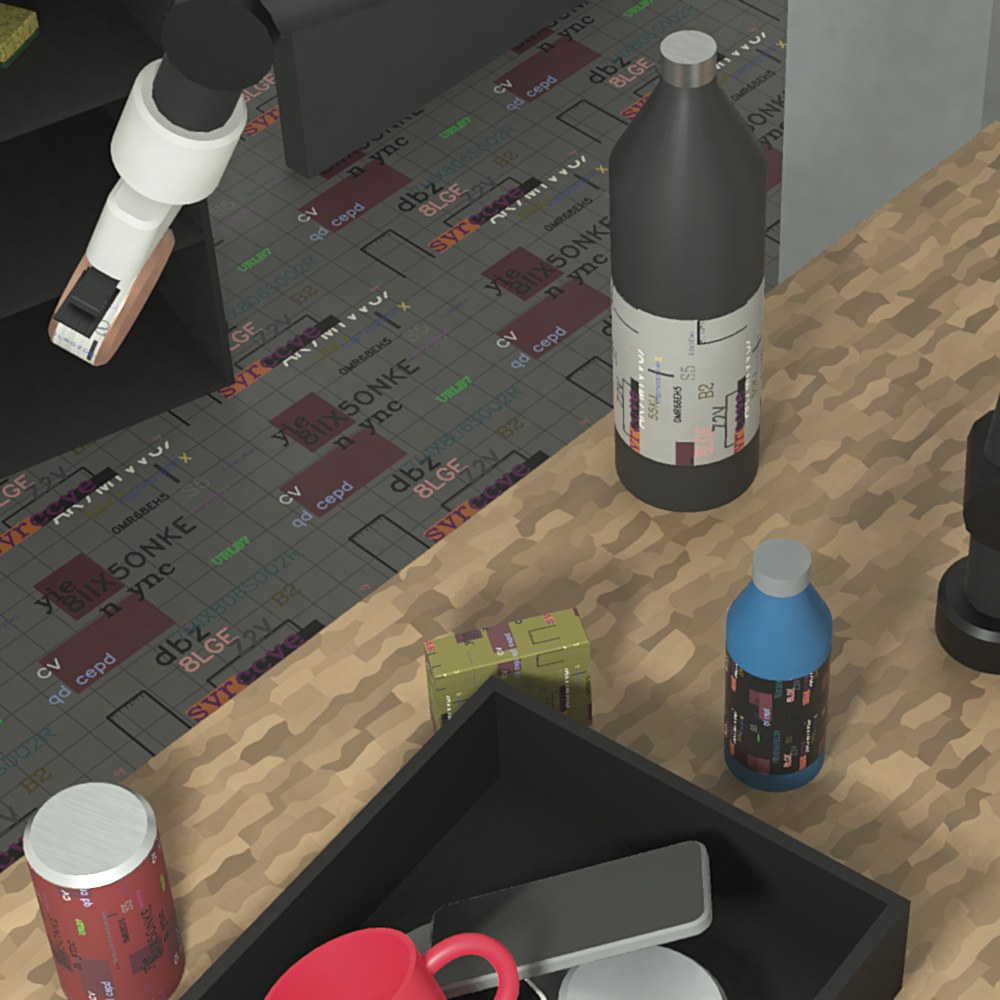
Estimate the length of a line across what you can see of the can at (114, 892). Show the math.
True span ≈ 6.4 cm
Edge pixels: (40, 909), (168, 881)
Span in the image = √((168 − 40)² + (909 − 881)²) = 131 px
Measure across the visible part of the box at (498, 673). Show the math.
True span ≈ 9.1 cm
Edge pixels: (427, 680), (590, 665)
Span in the image = √((590 − 427)² + (680 − 665)²) = 164 px
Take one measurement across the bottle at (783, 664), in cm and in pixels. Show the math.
True span ≈ 5.5 cm
Edge pixels: (725, 663), (829, 666)
Span in the image = √((829 − 725)² + (666 − 663)²) = 104 px
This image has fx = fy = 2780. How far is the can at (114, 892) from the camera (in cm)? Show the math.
Depth = focal length × true span ÷ span in the image = 2780 × 6.4 ÷ 131 = 135.8 cm
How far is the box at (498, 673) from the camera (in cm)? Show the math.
Depth = focal length × true span ÷ span in the image = 2780 × 9.1 ÷ 164 = 154.3 cm
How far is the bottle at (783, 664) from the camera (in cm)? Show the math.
Depth = focal length × true span ÷ span in the image = 2780 × 5.5 ÷ 104 = 147.0 cm
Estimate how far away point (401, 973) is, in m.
1.330
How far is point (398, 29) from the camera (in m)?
3.136
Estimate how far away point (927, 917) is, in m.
1.460
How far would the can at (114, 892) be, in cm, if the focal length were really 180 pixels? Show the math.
Depth = focal length × true span ÷ span in the image = 180 × 6.4 ÷ 131 = 8.8 cm
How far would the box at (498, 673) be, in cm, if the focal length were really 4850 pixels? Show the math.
Depth = focal length × true span ÷ span in the image = 4850 × 9.1 ÷ 164 = 269.1 cm
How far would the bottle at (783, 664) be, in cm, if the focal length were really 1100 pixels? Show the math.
Depth = focal length × true span ÷ span in the image = 1100 × 5.5 ÷ 104 = 58.2 cm
